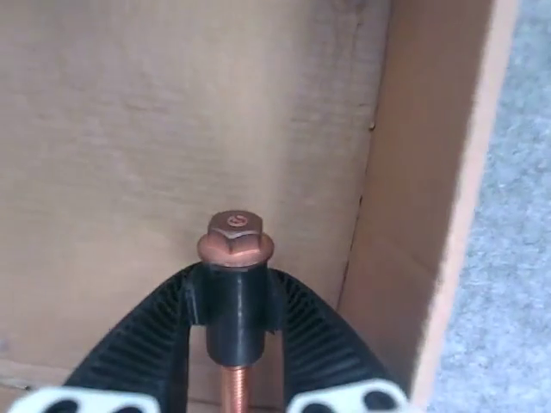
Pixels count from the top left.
closer one? the spot at <364, 69> / the copper hex-head bolt at <234, 240>
[A] the copper hex-head bolt at <234, 240>
[B] the spot at <364, 69>
A
closer one? the spot at <491, 109> / the short black plastic sleeve at <233, 314>
[A] the short black plastic sleeve at <233, 314>
[B] the spot at <491, 109>
B
closer one? the spot at <377, 209> / the spot at <160, 377>
[A] the spot at <377, 209>
[B] the spot at <160, 377>
B
Find the depth of the spot at <152, 186>.
[A] 5.7 centimetres
[B] 14.8 centimetres
[C] 23.8 centimetres
[D] 9.2 centimetres
B
Given 8 centimetres, is the spot at <273, 207> nearer the camera than that?
[A] No
[B] Yes
A
does the spot at <69, 40> sit further than 8.2 centimetres away from the lens
[A] No
[B] Yes
B
In three-dimensional space, how far apart are the short black plastic sleeve at <233, 314> and the copper hex-head bolt at <234, 240>?
2.3 centimetres
